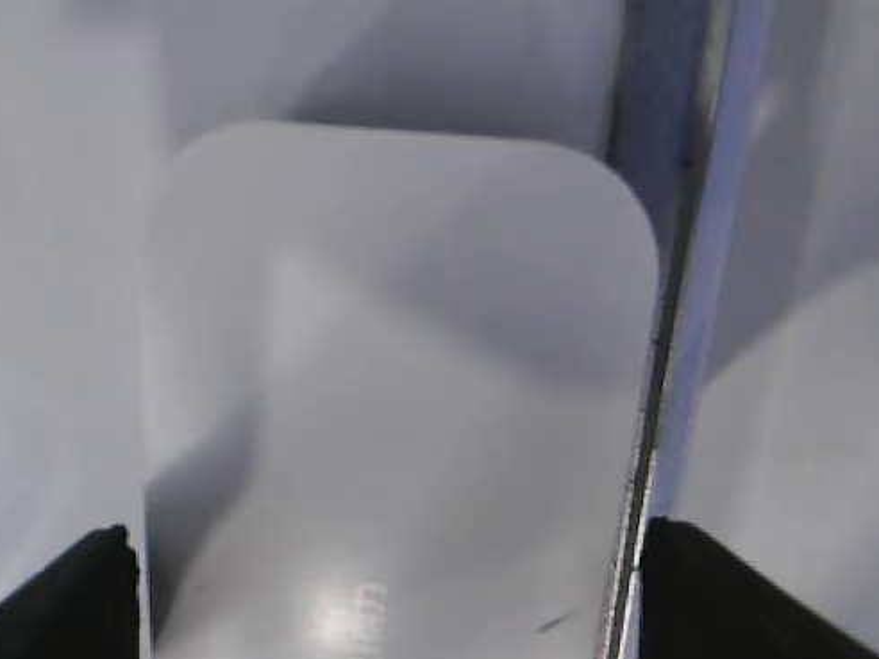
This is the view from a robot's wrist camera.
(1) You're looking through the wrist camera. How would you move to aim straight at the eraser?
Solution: 0.1 cm right; 1.7 cm up
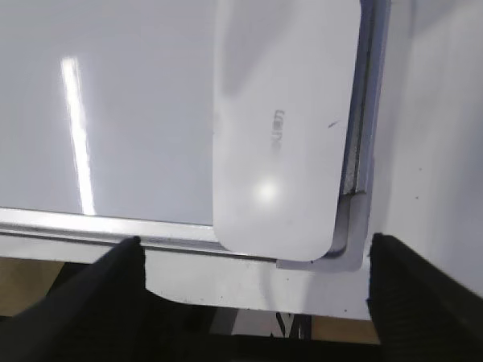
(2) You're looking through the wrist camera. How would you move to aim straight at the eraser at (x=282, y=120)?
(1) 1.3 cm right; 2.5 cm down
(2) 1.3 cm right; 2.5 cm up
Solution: 2
